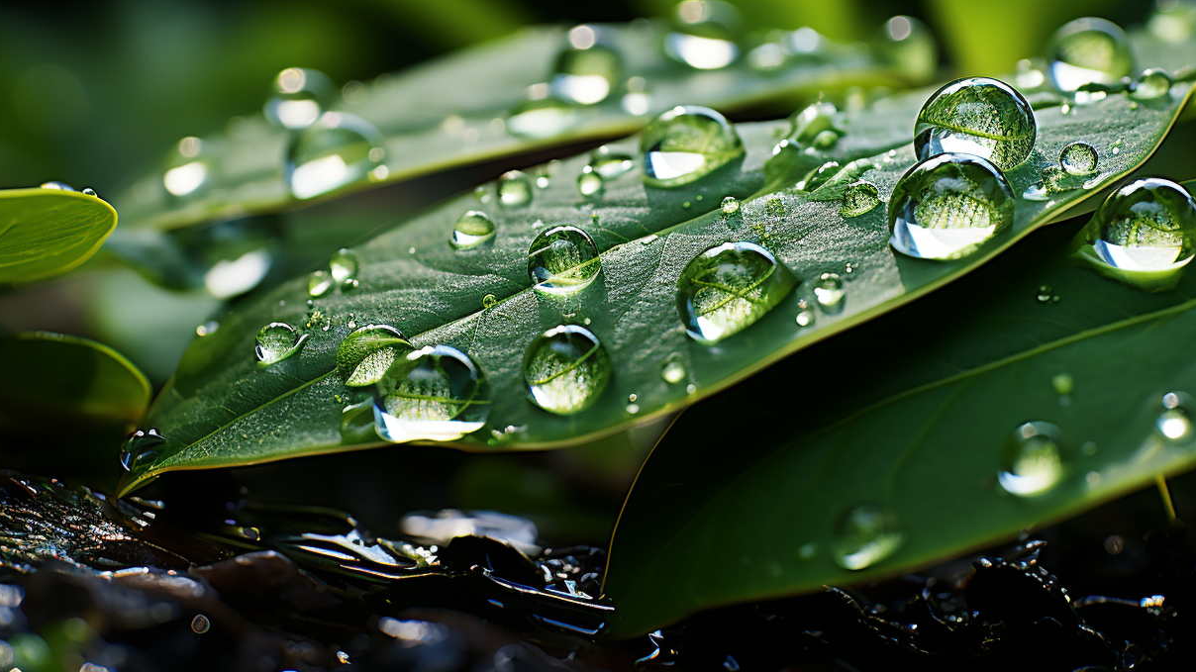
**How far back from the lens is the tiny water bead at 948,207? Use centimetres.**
About 5.4 centimetres from the camera.

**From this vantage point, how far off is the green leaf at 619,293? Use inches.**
It's roughly 2.2 inches from the lens.

